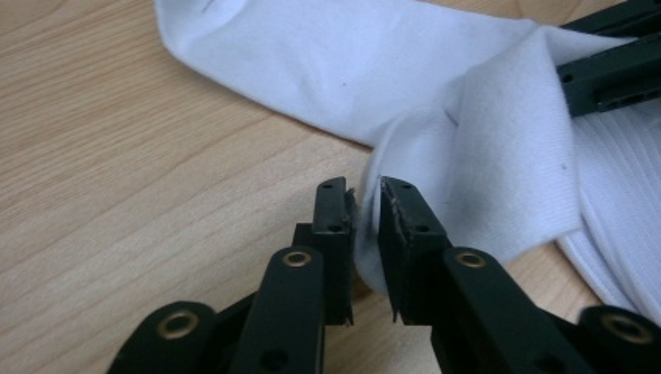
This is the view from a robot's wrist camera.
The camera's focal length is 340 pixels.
Question: What depth does the camera see pixel (448, 45) at, in inches?
Answer: I'd estimate 5.6 inches.

Question: Compute the depth of pixel (597, 28) in camera coordinates. Report lengths in inches.
Answer: Roughly 5.0 inches from the viewpoint.

Question: Could you estimate how far pixel (616, 159) is from the camera, in inches?
Answer: Roughly 4.7 inches.

Question: Estimate depth: pixel (14, 256). Report lengths in inches.
Answer: Somewhere near 3.9 inches.

